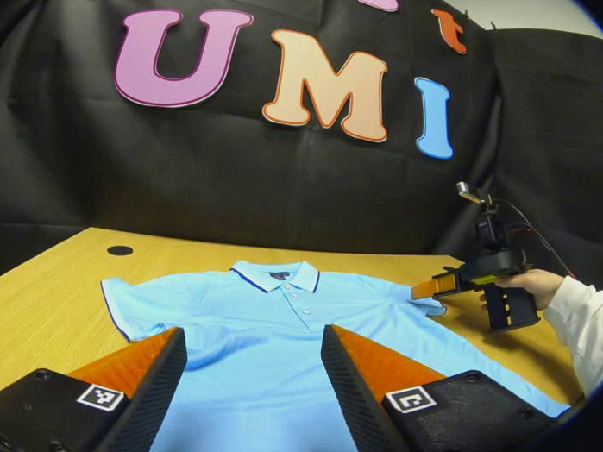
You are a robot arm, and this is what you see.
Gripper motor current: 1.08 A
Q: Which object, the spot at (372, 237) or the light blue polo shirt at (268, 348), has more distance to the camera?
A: the spot at (372, 237)
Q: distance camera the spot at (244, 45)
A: 21.1 inches
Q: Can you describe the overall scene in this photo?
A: A light blue polo shirt is spread out on a wooden table, with a black sheet hanging behind it that has large colorful letters on it. Two black and orange gripper fingers with square markers are in the foreground. On the right, a hand in a white sleeve holds another black and orange gripper device.
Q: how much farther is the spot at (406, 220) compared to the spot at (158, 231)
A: 6.1 inches
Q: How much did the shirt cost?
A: The photo can't show that.
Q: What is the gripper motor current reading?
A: 1.08 A
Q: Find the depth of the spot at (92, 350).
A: 7.7 inches
